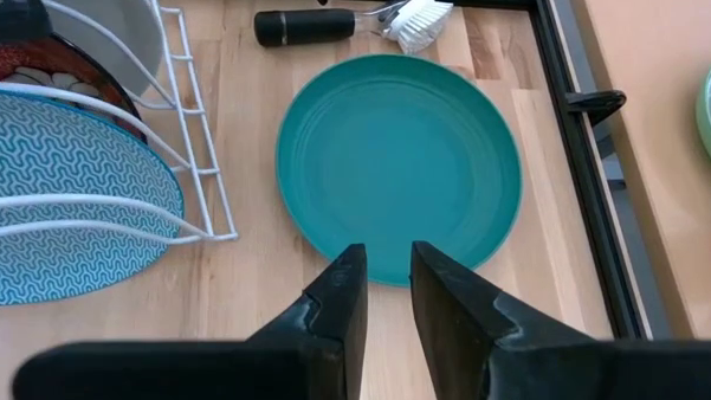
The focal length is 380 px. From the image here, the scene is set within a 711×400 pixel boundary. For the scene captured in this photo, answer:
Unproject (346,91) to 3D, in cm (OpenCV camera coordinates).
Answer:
(-1.1, -11.9, 42.6)

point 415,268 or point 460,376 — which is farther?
point 415,268

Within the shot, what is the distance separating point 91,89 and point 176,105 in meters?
0.161

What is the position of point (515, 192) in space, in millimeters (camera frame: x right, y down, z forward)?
(164, -8, 399)

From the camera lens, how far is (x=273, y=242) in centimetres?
38.1

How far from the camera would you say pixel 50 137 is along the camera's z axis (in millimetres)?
216

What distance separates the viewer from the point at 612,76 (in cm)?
51.8

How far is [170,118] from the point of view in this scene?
0.406 metres

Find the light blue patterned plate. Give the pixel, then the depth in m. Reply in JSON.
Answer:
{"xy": [70, 149], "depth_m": 0.225}

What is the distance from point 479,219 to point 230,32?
1.167ft

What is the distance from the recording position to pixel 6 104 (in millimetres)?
197

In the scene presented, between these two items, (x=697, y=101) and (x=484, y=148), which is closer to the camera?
(x=484, y=148)

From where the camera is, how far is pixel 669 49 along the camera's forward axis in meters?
0.551

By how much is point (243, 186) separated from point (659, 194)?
0.488 m

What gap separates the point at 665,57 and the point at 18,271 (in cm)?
77.4

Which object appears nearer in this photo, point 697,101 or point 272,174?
point 272,174

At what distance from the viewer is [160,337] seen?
338mm

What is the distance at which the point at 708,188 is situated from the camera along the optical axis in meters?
0.480
